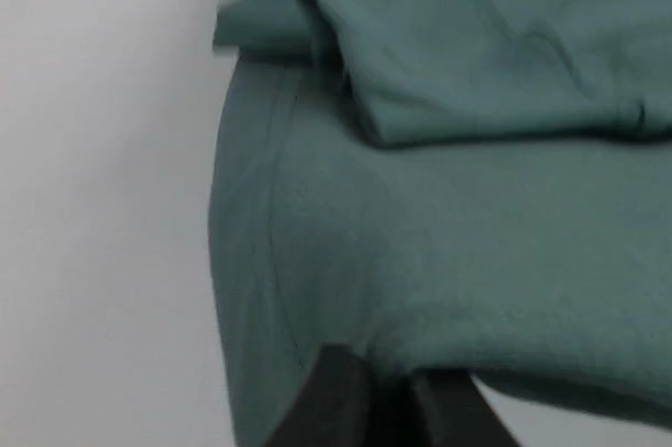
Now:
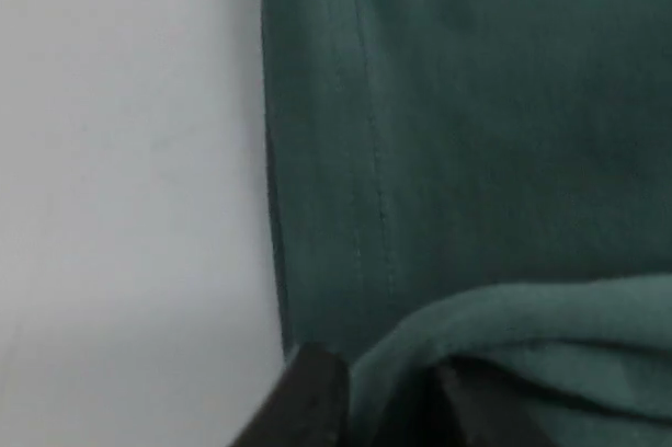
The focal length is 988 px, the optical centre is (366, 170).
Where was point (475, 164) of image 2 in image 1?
out of view
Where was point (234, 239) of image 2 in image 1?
out of view
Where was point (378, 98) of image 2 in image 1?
out of view
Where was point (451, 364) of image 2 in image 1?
on the gripper
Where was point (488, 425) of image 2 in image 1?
on the gripper
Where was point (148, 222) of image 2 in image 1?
out of view
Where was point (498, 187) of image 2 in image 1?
out of view
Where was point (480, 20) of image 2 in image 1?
out of view
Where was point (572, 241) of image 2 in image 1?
out of view
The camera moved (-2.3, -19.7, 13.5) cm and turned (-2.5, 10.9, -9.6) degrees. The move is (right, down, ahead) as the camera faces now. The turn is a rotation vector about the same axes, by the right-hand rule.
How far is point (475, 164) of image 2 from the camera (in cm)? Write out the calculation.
Match in image 1: out of view, so can't triangulate
Estimated depth ≈ 19.5 cm
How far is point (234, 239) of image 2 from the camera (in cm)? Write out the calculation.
Match in image 1: out of view, so can't triangulate
Estimated depth ≈ 21.1 cm
